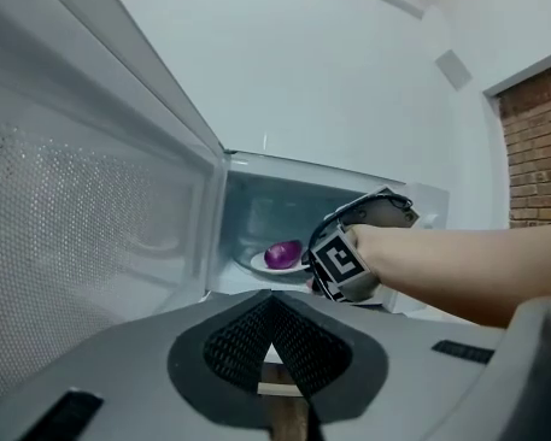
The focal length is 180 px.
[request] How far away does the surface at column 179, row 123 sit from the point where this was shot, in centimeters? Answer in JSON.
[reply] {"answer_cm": 12.3}
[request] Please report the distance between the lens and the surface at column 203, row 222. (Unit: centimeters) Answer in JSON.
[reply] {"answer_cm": 24.2}
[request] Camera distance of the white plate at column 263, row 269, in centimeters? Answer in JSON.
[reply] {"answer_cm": 33.4}
